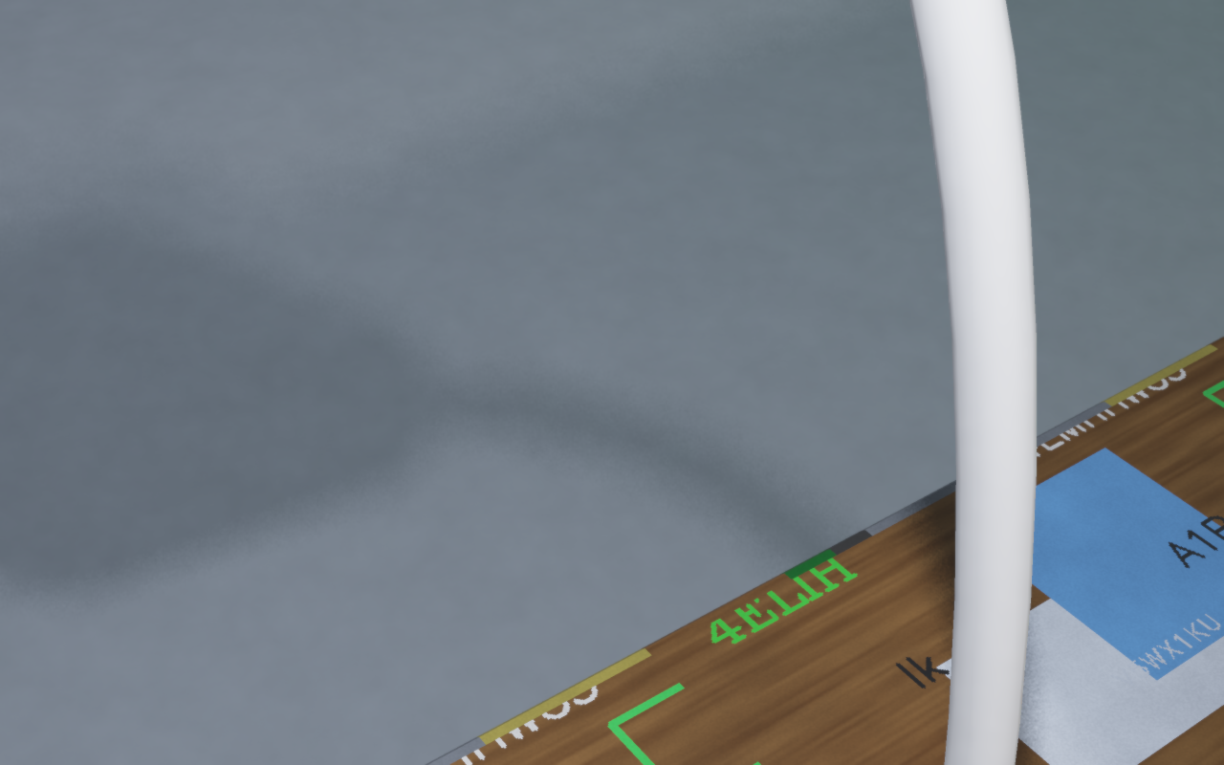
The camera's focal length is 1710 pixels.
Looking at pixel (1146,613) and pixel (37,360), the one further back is pixel (37,360).
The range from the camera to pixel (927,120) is 1.98 meters.
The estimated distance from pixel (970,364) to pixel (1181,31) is 2.07 meters.
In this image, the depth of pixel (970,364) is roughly 0.26 meters.
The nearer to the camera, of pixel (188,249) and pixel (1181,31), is pixel (188,249).
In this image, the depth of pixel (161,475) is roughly 1.48 meters.
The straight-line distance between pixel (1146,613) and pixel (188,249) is 1.39 meters.
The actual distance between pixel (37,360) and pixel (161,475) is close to 0.22 meters.
